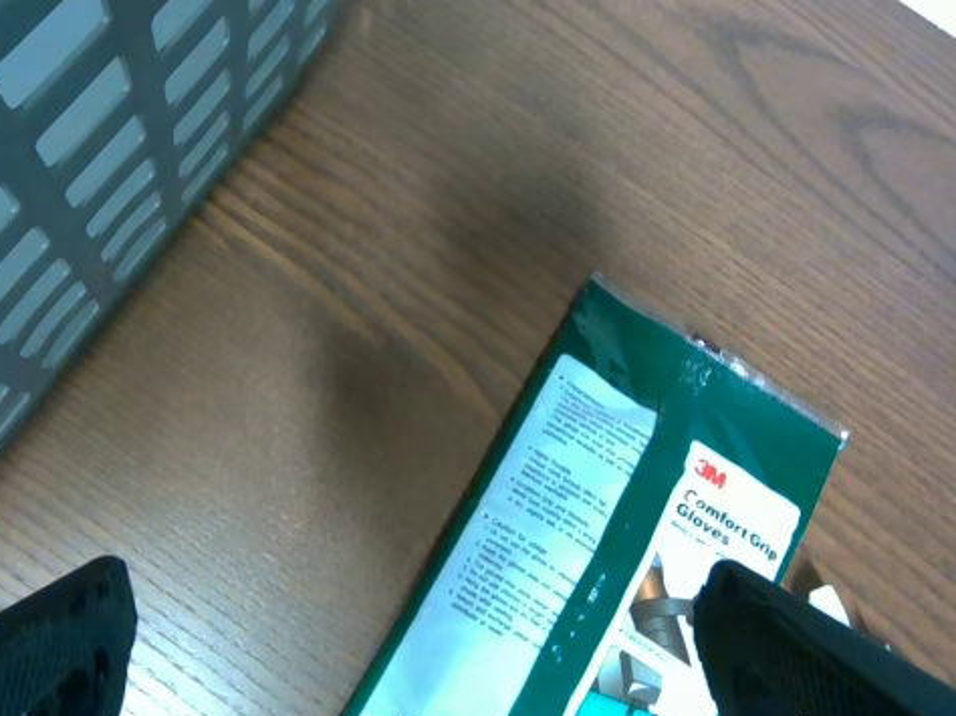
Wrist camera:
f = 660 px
the grey basket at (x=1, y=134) offset from fingertips ... Left by 7 centimeters / up by 6 centimeters / forward by 5 centimeters.
TCP to the package along tool axis ... 16 centimeters.
the package L-R distance from jaws ... Right by 11 centimeters.
